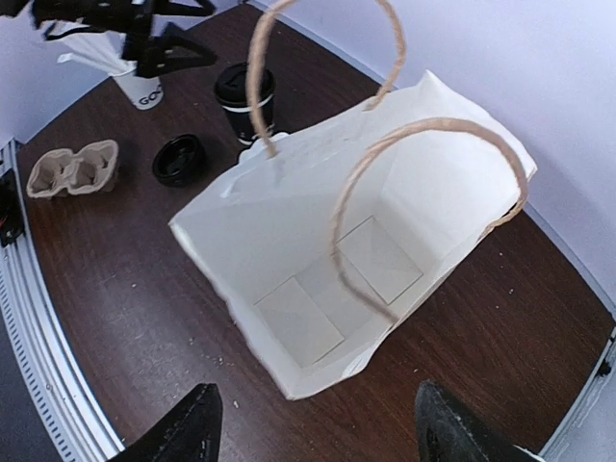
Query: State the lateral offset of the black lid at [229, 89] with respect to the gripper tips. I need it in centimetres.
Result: Left by 11.7 centimetres.
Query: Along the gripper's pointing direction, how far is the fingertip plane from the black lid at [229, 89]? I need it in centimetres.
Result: About 38.8 centimetres.
